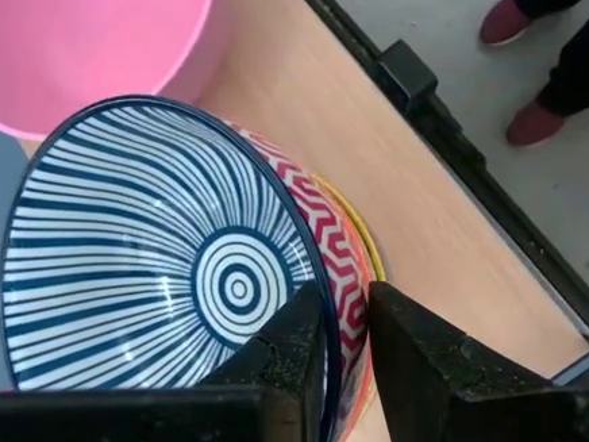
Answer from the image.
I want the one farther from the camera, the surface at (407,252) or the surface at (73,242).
The surface at (407,252).
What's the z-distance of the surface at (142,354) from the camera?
Around 15.5 centimetres.
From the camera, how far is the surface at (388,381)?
Around 8.6 centimetres.
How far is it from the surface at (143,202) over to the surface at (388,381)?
Around 10.4 centimetres.
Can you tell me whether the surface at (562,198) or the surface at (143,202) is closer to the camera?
The surface at (143,202).
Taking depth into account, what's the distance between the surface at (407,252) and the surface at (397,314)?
Around 15.6 centimetres.
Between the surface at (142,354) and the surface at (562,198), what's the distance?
Around 127.2 centimetres.
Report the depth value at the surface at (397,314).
Around 8.4 centimetres.
